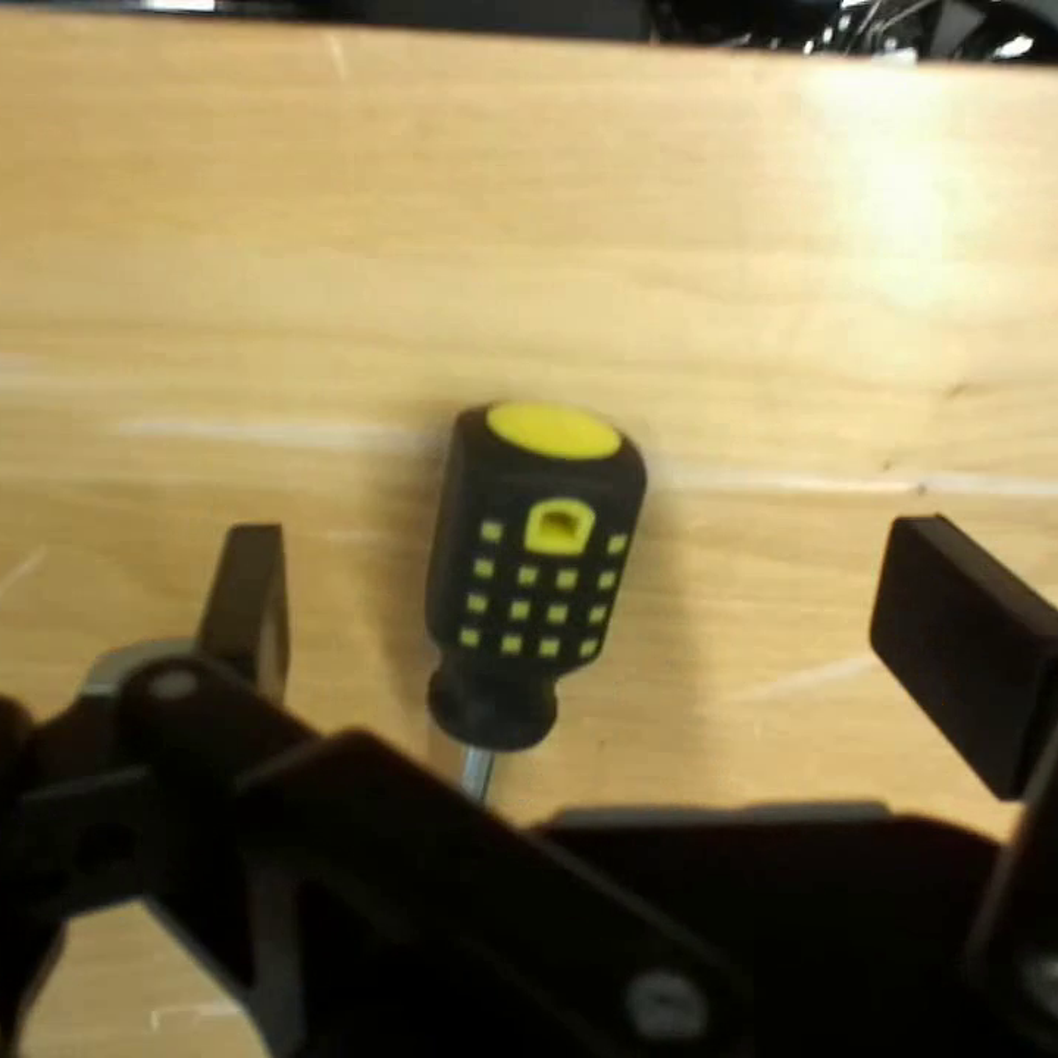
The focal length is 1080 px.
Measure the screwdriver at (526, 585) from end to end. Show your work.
True size ~ 6.6 cm
Opposite edges: (499, 751), (557, 405)
Apparent size = sqrt((557 - 499)**2 + (751 - 405)**2) = 351 px
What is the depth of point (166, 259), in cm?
18.7
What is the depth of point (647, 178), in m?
0.18
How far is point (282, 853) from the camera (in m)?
0.09
